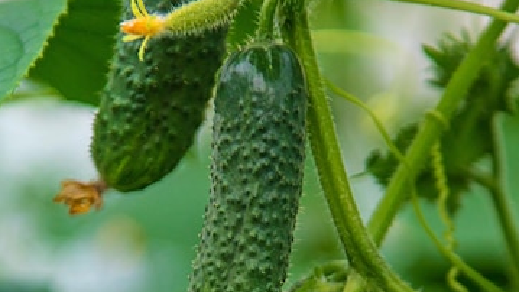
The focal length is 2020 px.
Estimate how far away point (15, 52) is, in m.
0.618
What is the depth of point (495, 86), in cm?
69.1
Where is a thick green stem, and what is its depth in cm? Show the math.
Pixel: (331, 159)
Endpoints: (297, 20), (363, 275)
Size in the image = √((363 - 297)² + (275 - 20)²) = 263 px
Actual size ≈ 7.6 cm
Depth = focal length · actual size / size in the image = 2020 · 7.6 / 263 = 58.4 cm
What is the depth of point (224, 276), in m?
0.560
